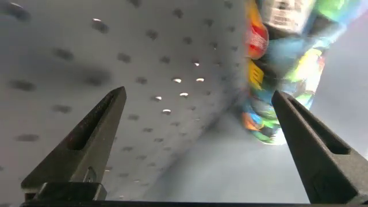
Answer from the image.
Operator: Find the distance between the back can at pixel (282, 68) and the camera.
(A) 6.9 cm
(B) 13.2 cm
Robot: (B) 13.2 cm
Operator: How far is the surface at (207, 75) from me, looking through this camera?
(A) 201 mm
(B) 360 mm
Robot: (A) 201 mm
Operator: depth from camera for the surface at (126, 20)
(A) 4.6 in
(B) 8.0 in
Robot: (A) 4.6 in
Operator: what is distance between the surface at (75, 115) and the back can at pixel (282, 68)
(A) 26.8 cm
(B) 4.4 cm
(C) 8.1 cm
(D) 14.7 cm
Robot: (D) 14.7 cm
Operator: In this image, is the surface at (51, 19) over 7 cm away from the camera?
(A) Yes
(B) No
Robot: (A) Yes
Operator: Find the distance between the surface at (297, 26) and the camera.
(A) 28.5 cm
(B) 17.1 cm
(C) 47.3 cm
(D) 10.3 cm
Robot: (D) 10.3 cm
